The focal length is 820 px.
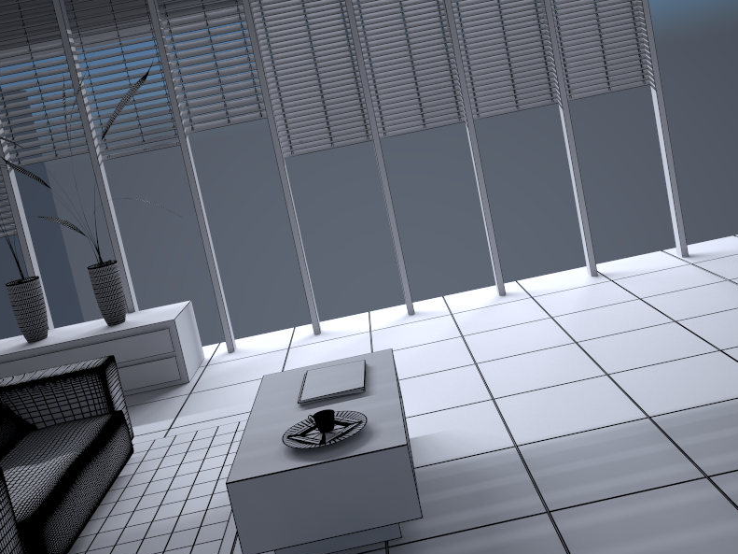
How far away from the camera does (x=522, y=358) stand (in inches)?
188

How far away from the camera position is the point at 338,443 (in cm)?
310

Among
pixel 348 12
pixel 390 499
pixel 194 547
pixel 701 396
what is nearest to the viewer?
pixel 390 499

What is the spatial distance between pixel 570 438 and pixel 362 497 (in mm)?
1100

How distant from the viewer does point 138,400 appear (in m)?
5.58

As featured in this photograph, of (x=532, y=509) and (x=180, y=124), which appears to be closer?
(x=532, y=509)

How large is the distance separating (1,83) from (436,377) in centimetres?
384

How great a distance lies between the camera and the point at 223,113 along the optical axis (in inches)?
239

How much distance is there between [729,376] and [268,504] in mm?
2268

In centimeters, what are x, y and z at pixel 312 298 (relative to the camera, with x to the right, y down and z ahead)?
(-42, 16, 623)

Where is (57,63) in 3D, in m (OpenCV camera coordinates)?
(-2.27, -1.56, 5.98)

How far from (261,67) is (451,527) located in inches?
151

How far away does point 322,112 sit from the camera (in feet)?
20.0

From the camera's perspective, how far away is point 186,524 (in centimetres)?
363

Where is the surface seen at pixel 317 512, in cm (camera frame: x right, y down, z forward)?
(-18, 82, 299)

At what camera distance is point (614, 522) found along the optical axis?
9.53 feet

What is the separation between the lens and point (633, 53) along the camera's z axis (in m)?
6.03

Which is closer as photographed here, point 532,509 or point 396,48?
point 532,509

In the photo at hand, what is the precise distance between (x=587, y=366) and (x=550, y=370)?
0.19 meters

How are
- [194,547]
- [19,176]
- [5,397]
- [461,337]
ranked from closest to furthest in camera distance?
1. [194,547]
2. [5,397]
3. [461,337]
4. [19,176]

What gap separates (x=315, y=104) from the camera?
6071mm

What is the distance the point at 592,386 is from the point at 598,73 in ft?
9.48

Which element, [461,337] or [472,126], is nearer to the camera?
[461,337]
